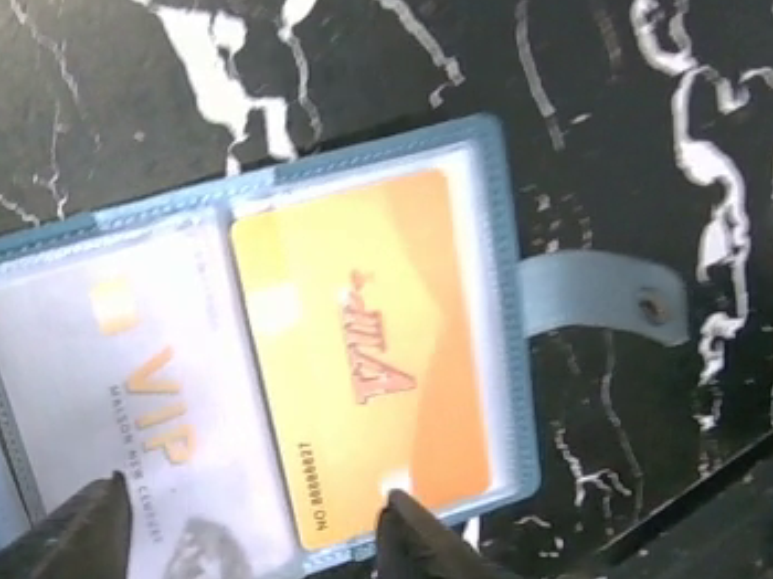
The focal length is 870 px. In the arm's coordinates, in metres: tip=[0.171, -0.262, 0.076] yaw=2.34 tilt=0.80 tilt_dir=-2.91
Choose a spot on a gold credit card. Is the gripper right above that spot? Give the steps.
Gold credit card: pixel (352, 272)
Where the gripper would land: (146, 435)
Error right in the picture: about 0.049 m
Error up in the picture: about 0.035 m
Picture right, in the arm's axes = (cos(yaw), sin(yaw)) = (cos(2.34), sin(2.34)) = (-0.696, 0.718)
Picture up, in the arm's axes = (-sin(yaw), cos(yaw)) = (-0.718, -0.696)
Move = error right * picture right + error up * picture up = 0.049 * (-0.696, 0.718) + 0.035 * (-0.718, -0.696) = (-0.059, 0.011) m
Goal = tip + move = (0.171, -0.262) + (-0.059, 0.011) = (0.112, -0.251) m
Length of the move = sqrt((-0.059)^2 + 0.011^2) = 0.060 m
Lined up (within 0.02 m)? 0.060 >= 0.02, so no
